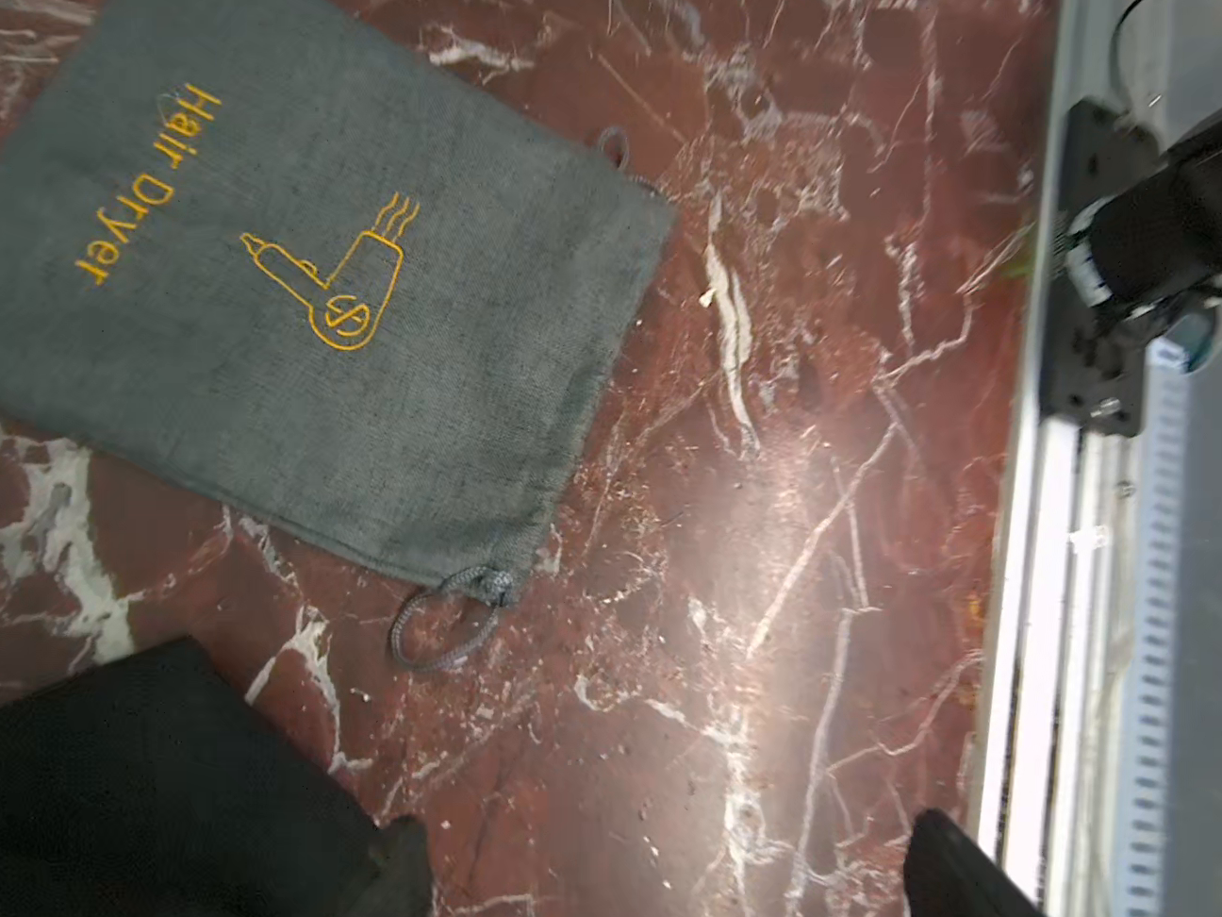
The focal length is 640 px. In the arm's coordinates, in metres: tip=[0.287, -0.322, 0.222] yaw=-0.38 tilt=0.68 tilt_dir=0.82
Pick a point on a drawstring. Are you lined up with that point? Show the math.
Drawstring: pixel (496, 582)
Going straight down, the gripper lands at: (543, 672)
Offset right in the picture ≈ -0.022 m
Offset up in the picture ≈ 0.037 m
Picture right, in the arm's axes = (cos(yaw), sin(yaw)) = (cos(-0.38), sin(-0.38)) = (0.929, -0.371)
Picture up, in the arm's axes = (-sin(yaw), cos(yaw)) = (0.371, 0.929)
Move = offset right × picture right + offset up × picture up = -0.022 × (0.929, -0.371) + 0.037 × (0.371, 0.929) = (-0.007, 0.043) m
New position = tip + move = (0.287, -0.322) + (-0.007, 0.043) = (0.280, -0.279) m
Length of the move = √((-0.007)² + 0.043²) = 0.044 m
Lined up (within 0.02 m)? 0.044 ≥ 0.02, so no
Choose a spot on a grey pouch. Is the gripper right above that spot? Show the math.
Grey pouch: pixel (276, 267)
Going straight down, the gripper lands at: (543, 672)
Offset right in the picture ≈ -0.118 m
Offset up in the picture ≈ 0.163 m
Picture right, in the arm's axes = (cos(yaw), sin(yaw)) = (cos(-0.38), sin(-0.38)) = (0.929, -0.371)
Picture up, in the arm's axes = (-sin(yaw), cos(yaw)) = (0.371, 0.929)
Move = offset right × picture right + offset up × picture up = -0.118 × (0.929, -0.371) + 0.163 × (0.371, 0.929) = (-0.049, 0.195) m
New position = tip + move = (0.287, -0.322) + (-0.049, 0.195) = (0.238, -0.127) m
Length of the move = √((-0.049)² + 0.195²) = 0.201 m
Lined up (within 0.02 m)? 0.201 ≥ 0.02, so no
